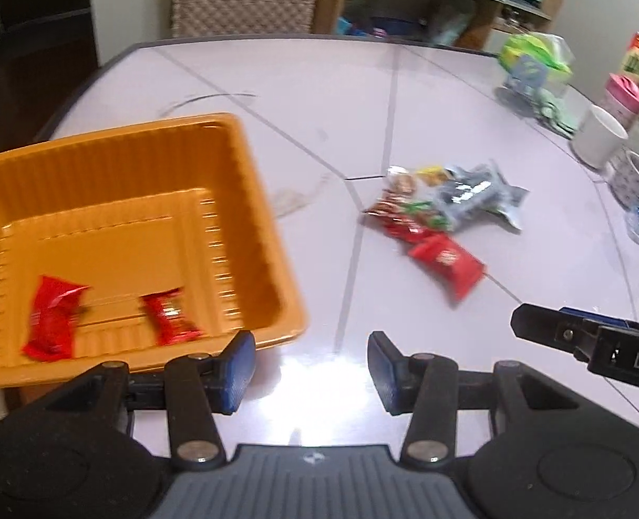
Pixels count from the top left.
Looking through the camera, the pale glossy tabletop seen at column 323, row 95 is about 486 millimetres away.
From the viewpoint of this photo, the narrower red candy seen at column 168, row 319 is 264 millimetres away.
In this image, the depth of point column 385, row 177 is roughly 417 millimetres.
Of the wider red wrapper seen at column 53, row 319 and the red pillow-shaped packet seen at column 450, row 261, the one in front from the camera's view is the wider red wrapper.
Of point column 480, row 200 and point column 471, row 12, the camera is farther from point column 471, row 12.
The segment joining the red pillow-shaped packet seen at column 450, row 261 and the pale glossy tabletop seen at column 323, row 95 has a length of 287 millimetres.
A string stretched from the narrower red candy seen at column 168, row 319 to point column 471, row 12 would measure 1409 millimetres.
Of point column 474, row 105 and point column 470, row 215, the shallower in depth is point column 470, row 215.
